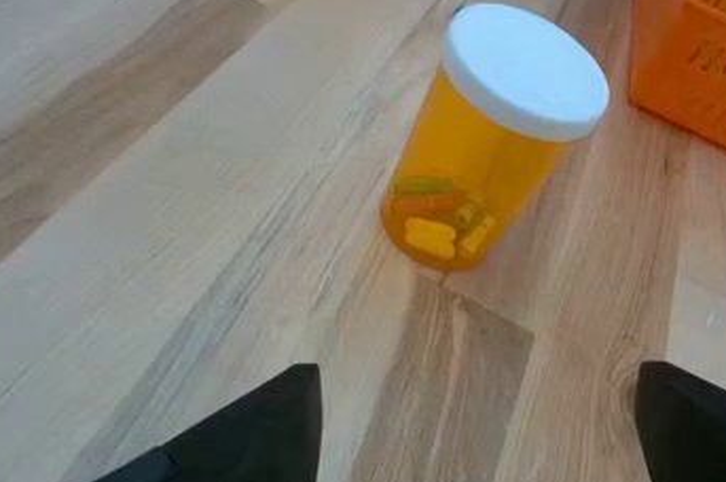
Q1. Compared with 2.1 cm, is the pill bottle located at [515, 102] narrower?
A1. No.

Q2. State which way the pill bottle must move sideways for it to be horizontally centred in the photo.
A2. Left.

